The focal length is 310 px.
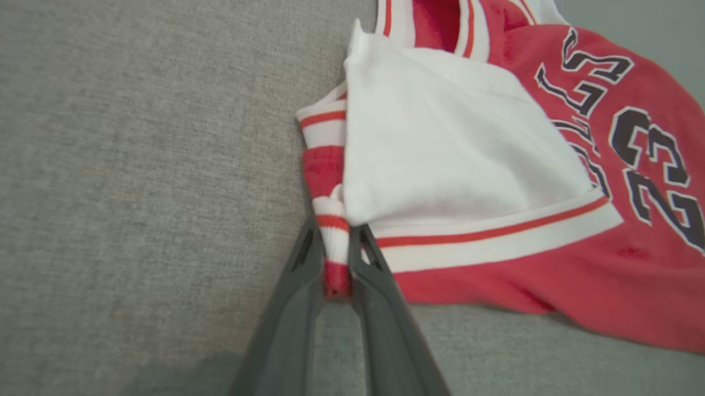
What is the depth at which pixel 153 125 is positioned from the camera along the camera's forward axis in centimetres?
9.7

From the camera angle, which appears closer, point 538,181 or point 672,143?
point 538,181

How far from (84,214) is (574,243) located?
0.595 ft

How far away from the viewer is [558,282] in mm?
131

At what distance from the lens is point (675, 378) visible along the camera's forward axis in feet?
0.52

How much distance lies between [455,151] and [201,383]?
11.1 centimetres

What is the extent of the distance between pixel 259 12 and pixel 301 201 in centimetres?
9.6

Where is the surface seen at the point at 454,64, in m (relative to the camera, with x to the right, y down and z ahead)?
(0.047, -0.061, 0.140)

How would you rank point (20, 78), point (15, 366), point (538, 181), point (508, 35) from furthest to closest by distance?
point (508, 35) > point (538, 181) > point (20, 78) > point (15, 366)

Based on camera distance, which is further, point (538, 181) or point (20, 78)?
point (538, 181)

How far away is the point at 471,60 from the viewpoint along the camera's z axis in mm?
144

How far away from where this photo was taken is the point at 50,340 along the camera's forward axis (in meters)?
0.07

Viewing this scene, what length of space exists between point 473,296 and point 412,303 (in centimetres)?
2.5

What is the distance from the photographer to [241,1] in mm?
137

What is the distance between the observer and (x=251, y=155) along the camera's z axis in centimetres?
10.6

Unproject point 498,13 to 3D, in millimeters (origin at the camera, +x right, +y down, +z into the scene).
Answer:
(82, -103, 170)

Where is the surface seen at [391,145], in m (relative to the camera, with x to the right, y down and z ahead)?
(0.013, -0.018, 0.105)

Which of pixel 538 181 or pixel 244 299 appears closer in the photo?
pixel 244 299

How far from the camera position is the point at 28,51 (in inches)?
3.59

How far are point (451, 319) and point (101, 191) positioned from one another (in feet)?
0.41

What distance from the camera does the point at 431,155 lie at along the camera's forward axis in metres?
0.11

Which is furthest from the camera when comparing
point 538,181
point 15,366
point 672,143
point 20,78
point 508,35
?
point 672,143

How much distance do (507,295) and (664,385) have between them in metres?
0.12
